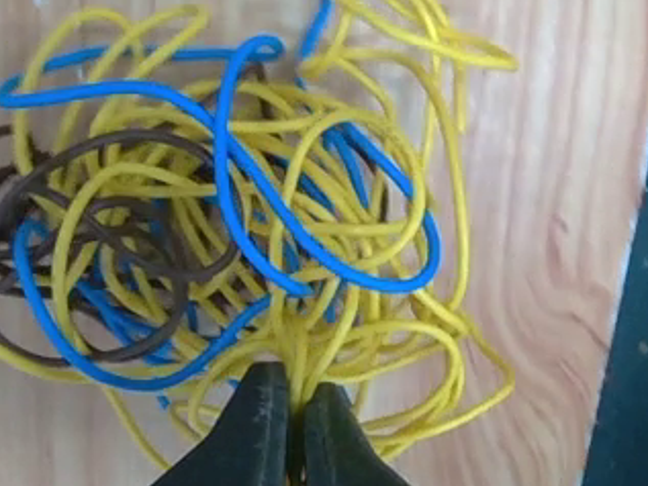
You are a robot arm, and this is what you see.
Query: Quick one: depth of the spot at [162, 293] in cm? Leave out the unit.
Result: 16.9
Query: distance from the spot at [117, 90] to the spot at [80, 405] in cm? Leave out the unit.
Result: 7.7
Query: Find the distance between the spot at [58, 366] and the camera. Use cm. Leave out the unit.
Result: 18.2
Query: Is the spot at [80, 405] nearer than 30 centimetres to the camera or not? Reply YES or NO.
Result: YES
Query: Say the depth of the spot at [599, 148]. Use cm. Leave out the unit.
Result: 18.8
Query: How far is the spot at [117, 90] from me, looking through this camera in cm? Leave out the unit.
Result: 15.7
Query: Tell me how far into the scene the spot at [268, 403] sits, measured from the camera. Use cm. Leave out the unit.
Result: 12.5
